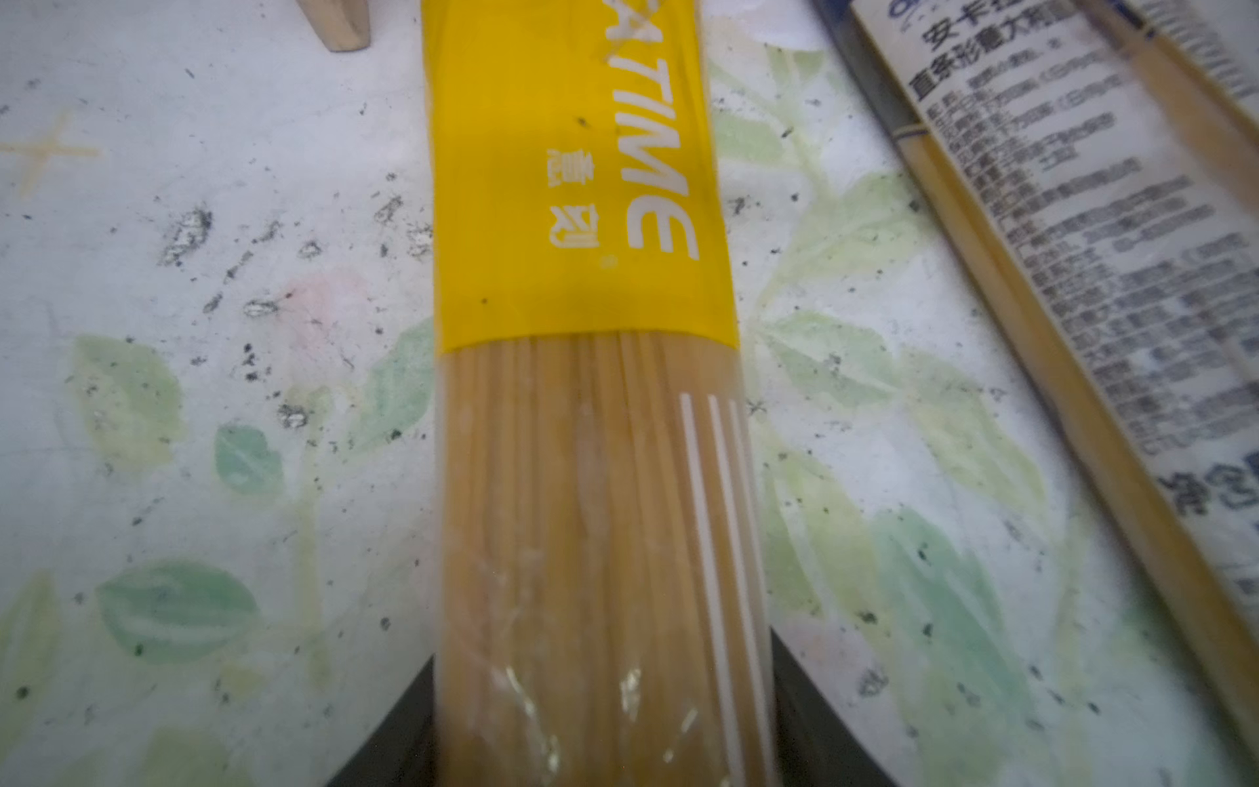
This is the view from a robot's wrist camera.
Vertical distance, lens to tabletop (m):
0.111
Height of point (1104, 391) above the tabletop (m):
0.018
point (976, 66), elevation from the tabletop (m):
0.024
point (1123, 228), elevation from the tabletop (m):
0.026
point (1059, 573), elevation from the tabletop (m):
0.000
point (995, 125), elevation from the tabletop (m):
0.023
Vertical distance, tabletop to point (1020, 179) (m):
0.023
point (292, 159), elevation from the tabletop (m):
0.000
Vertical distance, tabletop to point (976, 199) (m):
0.016
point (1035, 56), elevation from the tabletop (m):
0.029
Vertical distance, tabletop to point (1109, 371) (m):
0.020
